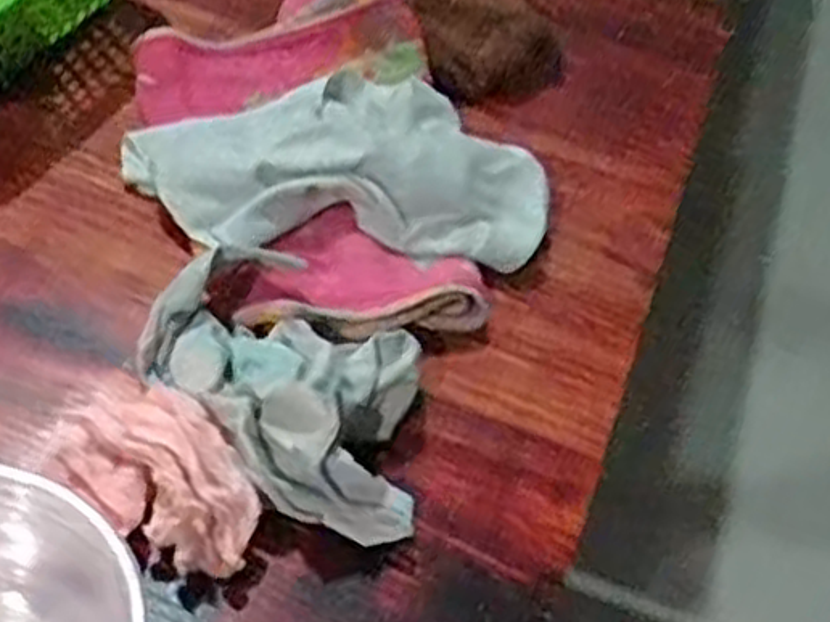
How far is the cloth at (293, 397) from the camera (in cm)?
47.3
